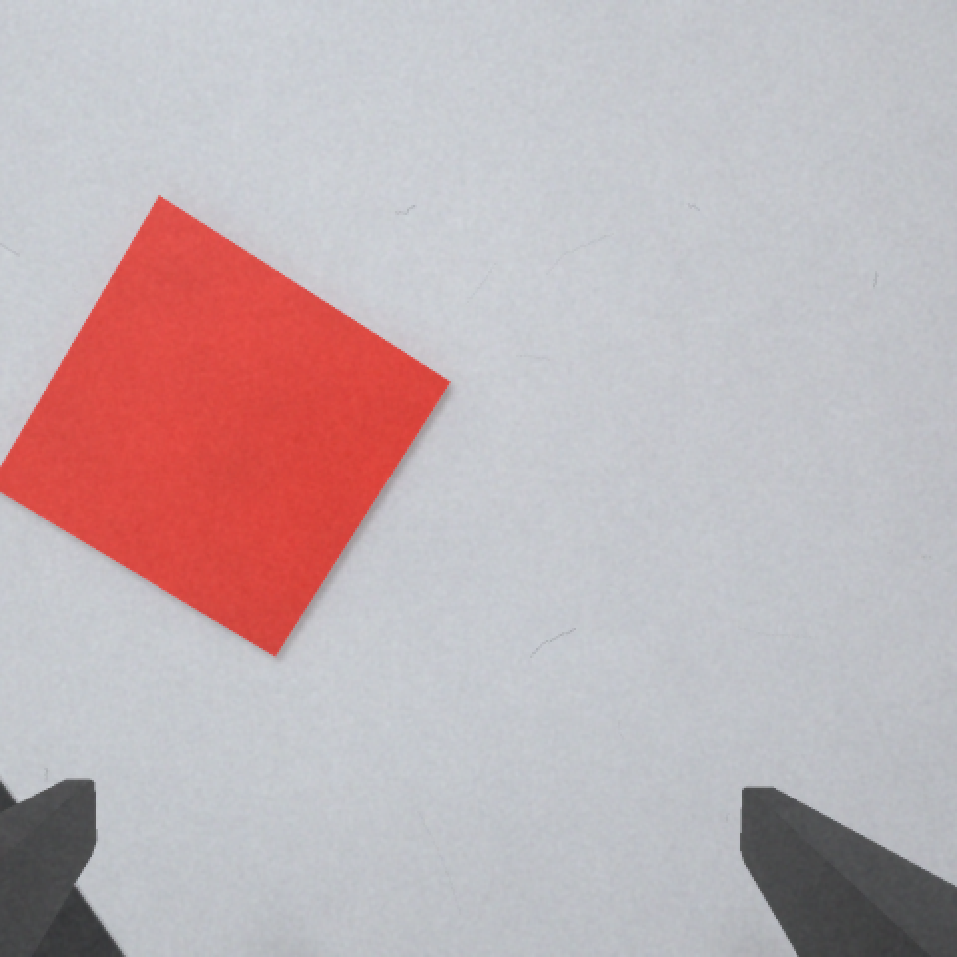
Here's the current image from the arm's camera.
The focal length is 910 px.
The displacement from the fingertips to the tile in the end-effector frame is 4.5 centimeters left, 5.9 centimeters up and 6.6 centimeters forward.
Of the surface at (850, 423) and the surface at (714, 860), the fingertips are closer to the surface at (714, 860).
Depth-wise, along the approach, the surface at (814, 611) lies in front of the fingers by 7.5 centimeters.
The off-center distance of the surface at (814, 611) from the gripper centerline is 9.4 centimeters right.
